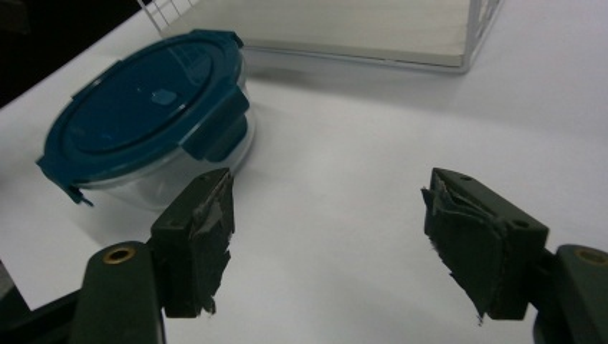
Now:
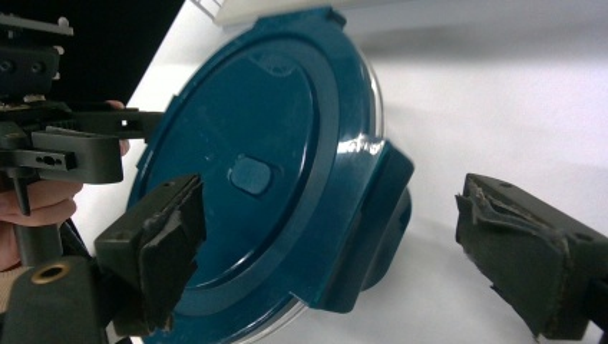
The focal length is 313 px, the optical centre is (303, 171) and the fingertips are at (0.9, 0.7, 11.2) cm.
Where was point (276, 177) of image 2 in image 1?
[179, 98]
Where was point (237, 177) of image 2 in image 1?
[156, 98]
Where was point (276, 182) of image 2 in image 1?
[178, 100]
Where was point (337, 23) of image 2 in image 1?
[236, 43]
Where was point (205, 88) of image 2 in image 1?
[145, 59]
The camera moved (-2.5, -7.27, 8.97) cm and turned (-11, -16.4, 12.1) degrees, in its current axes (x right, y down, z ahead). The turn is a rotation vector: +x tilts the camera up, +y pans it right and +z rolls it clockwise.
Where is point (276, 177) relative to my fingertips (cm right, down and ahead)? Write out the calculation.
In image 1: (179, 98)
Lens distortion: small
Corrected for the turn = (179, 98) rotated by (11, 16.4, -12.1) degrees = (252, 58)
Shift in y = 58 - 177 = -119 px
Pixels from centre = 58 - 171 = -113 px
Depth = (focal length × move down - pixels from centre × move ahead) / shift = (313 × (-7.27) - (-113) × 8.97) / (-119) = (-2275.51 - (-1013.61)) / (-119) = -1261.9 / (-119) = 10.6 cm
Right of the camera = (x - centre x) × depth / focal length = (276 - 303) × 10.6 / 313 = -0.9 cm
Down from the camera = (y - centre y) × depth / focal length = (177 - 171) × 10.6 / 313 = 0.2 cm
From the fingertips = (right, down, depth) - fingertips = (-0.9, 0.2, 10.6) - (0.9, 0.7, 11.2) = (-1.8, -0.5, -0.6) cm
Between the fingers? yes
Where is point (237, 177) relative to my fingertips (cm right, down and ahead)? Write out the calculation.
In image 1: (156, 98)
Lens distortion: small
Corrected for the turn = (156, 98) rotated by (11, 16.4, -12.1) degrees = (232, 64)
Shift in y = 64 - 177 = -113 px
Pixels from centre = 64 - 171 = -107 px
Depth = (focal length × move down - pixels from centre × move ahead) / shift = (313 × (-7.27) - (-107) × 8.97) / (-113) = (-2275.51 - (-959.79)) / (-113) = -1315.72 / (-113) = 11.6 cm
Right of the camera = (x - centre x) × depth / focal length = (237 - 303) × 11.6 / 313 = -2.4 cm
Down from the camera = (y - centre y) × depth / focal length = (177 - 171) × 11.6 / 313 = 0.2 cm
From the fingertips = (right, down, depth) - fingertips = (-2.4, 0.2, 11.6) - (0.9, 0.7, 11.2) = (-3.3, -0.5, 0.4) cm
Between the fingers? maybe
